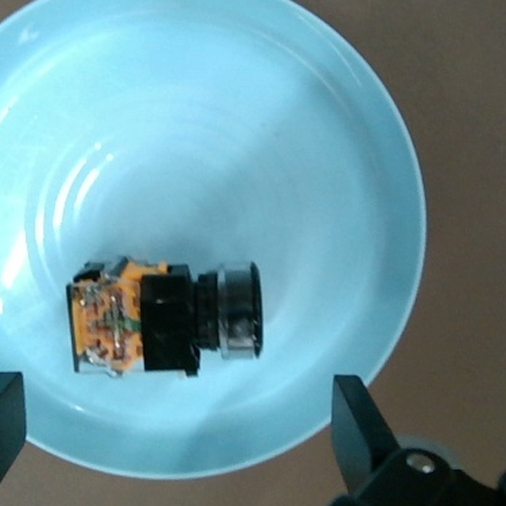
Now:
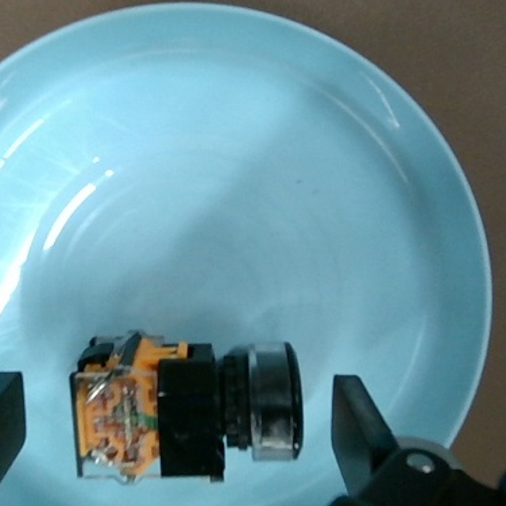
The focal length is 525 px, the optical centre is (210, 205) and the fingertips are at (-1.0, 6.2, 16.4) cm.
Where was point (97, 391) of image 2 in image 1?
[90, 299]
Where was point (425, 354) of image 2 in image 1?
[373, 275]
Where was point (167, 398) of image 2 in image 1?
[149, 306]
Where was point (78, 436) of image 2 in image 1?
[75, 337]
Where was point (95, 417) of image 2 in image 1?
[88, 321]
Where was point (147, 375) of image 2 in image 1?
[131, 285]
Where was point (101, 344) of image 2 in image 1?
[94, 265]
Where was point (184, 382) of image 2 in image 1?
[163, 292]
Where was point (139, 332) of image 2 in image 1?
[127, 257]
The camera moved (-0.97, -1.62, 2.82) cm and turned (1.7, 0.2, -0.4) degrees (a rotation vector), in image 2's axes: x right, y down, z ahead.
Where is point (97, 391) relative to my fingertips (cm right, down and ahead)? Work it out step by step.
Match in image 1: (90, 299)
Lens distortion: small
Without the rotation = (90, 299) rotated by (-1.7, -0.2, 0.4) degrees = (87, 314)
Shift in y = 314 - 391 = -77 px
Pixels from centre = 314 - 205 = 109 px
Depth = (focal length * move down - pixels from centre * move ahead) / shift = (525 * (-1.62) - 109 * 2.82) / (-77) = (-850.5 - 307.38) / (-77) = -1157.88 / (-77) = 15.0 cm
Right of the camera = (x - centre x) * depth / focal length = (97 - 210) * 15.0 / 525 = -3.2 cm
Down from the camera = (y - centre y) * depth / focal length = (391 - 205) * 15.0 / 525 = 5.3 cm
From the fingertips = (right, down, depth) - fingertips = (-3.2, 5.3, 15.0) - (-1.0, 6.2, 16.4) = (-2.2, -0.9, -1.4) cm
Between the fingers? maybe
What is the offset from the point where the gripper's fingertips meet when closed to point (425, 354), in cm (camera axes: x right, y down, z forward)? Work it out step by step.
Match in image 1: (373, 275)
Lens distortion: small
Without the rotation = (373, 275) rotated by (-1.7, -0.2, 0.4) degrees = (371, 292)
Shift in y = 292 - 354 = -62 px
Pixels from centre = 292 - 205 = 87 px
Depth = (focal length * move down - pixels from centre * move ahead) / shift = (525 * (-1.62) - 87 * 2.82) / (-62) = (-850.5 - 245.34) / (-62) = -1095.84 / (-62) = 17.7 cm
Right of the camera = (x - centre x) * depth / focal length = (425 - 210) * 17.7 / 525 = 7.2 cm
Down from the camera = (y - centre y) * depth / focal length = (354 - 205) * 17.7 / 525 = 5.0 cm
From the fingertips = (right, down, depth) - fingertips = (7.2, 5.0, 17.7) - (-1.0, 6.2, 16.4) = (8.2, -1.2, 1.3) cm
Between the fingers? no
